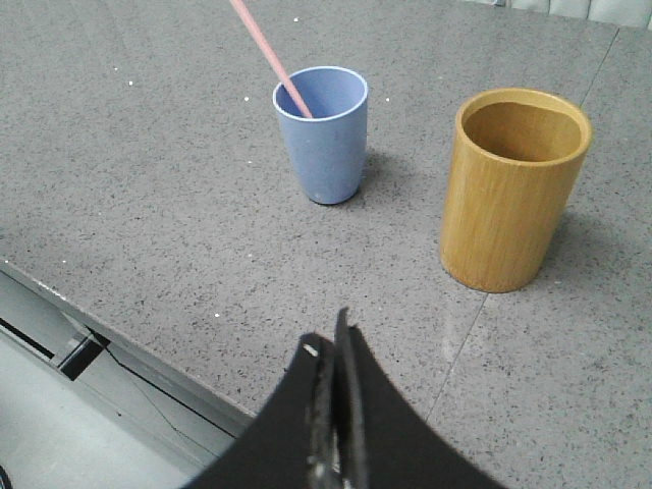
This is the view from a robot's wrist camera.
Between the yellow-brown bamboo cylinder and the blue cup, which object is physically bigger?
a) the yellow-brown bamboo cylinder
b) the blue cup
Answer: a
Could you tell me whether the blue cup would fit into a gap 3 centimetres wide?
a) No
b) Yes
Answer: a
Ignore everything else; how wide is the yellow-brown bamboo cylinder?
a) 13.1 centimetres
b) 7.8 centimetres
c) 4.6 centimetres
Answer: b
